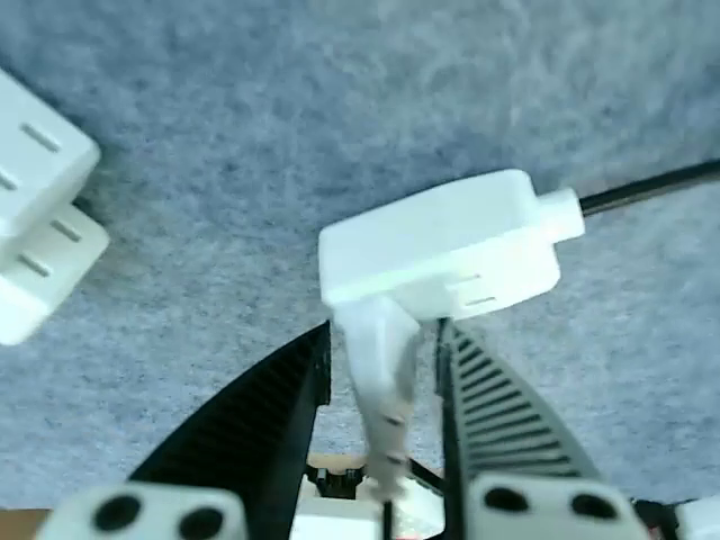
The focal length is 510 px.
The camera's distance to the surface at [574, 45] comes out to 84 mm.
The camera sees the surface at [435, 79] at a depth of 90 mm.
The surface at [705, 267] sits 124 mm from the camera.
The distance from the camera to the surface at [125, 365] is 179 mm.
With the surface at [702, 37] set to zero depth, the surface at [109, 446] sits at 160 mm.
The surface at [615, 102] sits 92 mm from the camera.
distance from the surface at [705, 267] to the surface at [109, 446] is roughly 249 mm
